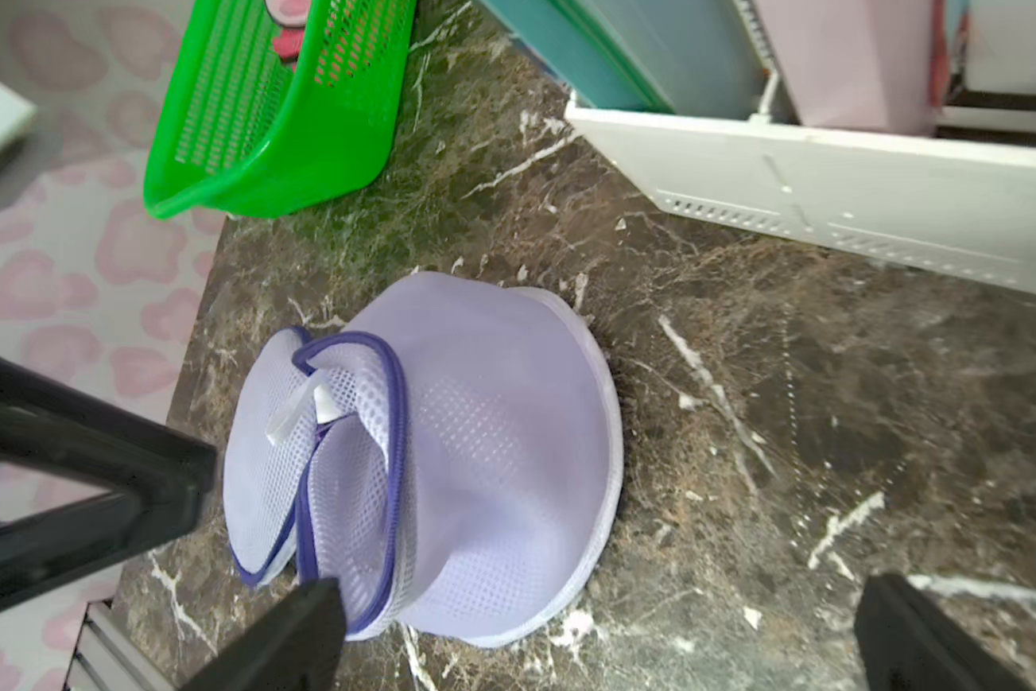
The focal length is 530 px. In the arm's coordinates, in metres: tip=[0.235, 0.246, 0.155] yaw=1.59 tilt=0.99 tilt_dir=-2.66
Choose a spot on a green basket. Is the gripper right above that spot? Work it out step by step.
Green basket: at (272, 139)
Spot straight below the gripper: (809, 571)
Error right in the image ≈ -0.278 m
Error up in the image ≈ 0.236 m
Image right, in the arm's axes = (cos(yaw), sin(yaw)) = (cos(1.59), sin(1.59)) = (-0.019, 1.000)
Image up, in the arm's axes = (-sin(yaw), cos(yaw)) = (-1.000, -0.019)
Move = error right · image right + error up · image up = -0.278 · (-0.019, 1.000) + 0.236 · (-1.000, -0.019) = (-0.231, -0.282) m
Target = tip + move = (0.235, 0.246) + (-0.231, -0.282) = (0.004, -0.036) m
Length of the move = √((-0.231)² + (-0.282)²) = 0.365 m
Lined up (within 0.02 m)? 0.365 ≥ 0.02, so no
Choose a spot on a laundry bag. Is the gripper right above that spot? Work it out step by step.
Laundry bag: at (452, 408)
Spot straight below the gripper: (809, 571)
Error right in the image ≈ -0.101 m
Error up in the image ≈ 0.054 m
Image right, in the arm's axes = (cos(yaw), sin(yaw)) = (cos(1.59), sin(1.59)) = (-0.019, 1.000)
Image up, in the arm's axes = (-sin(yaw), cos(yaw)) = (-1.000, -0.019)
Move = error right · image right + error up · image up = -0.101 · (-0.019, 1.000) + 0.054 · (-1.000, -0.019) = (-0.052, -0.102) m
Target = tip + move = (0.235, 0.246) + (-0.052, -0.102) = (0.183, 0.144) m
Length of the move = √((-0.052)² + (-0.102)²) = 0.114 m
Lined up (within 0.02 m)? 0.114 ≥ 0.02, so no
